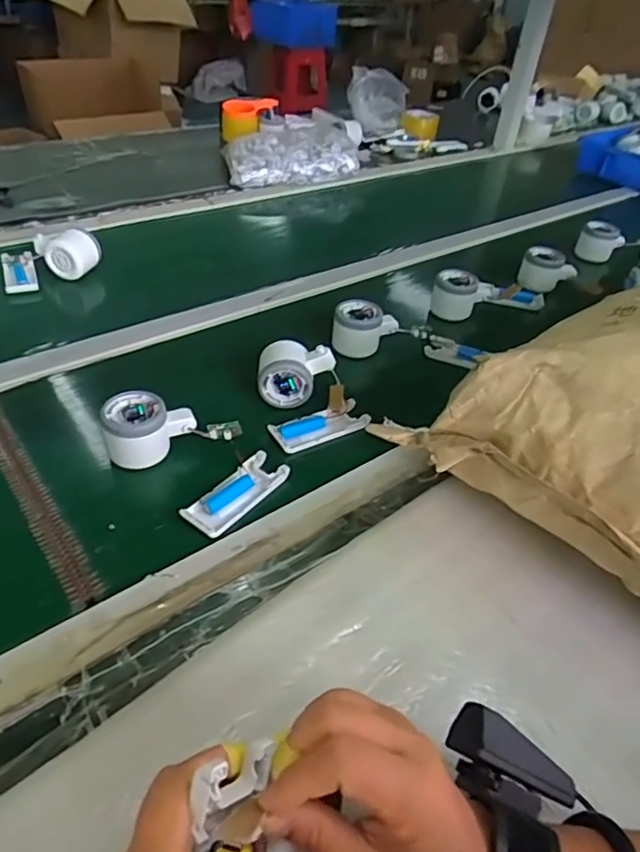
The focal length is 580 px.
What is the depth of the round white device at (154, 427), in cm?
55.1
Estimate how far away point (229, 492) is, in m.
0.52
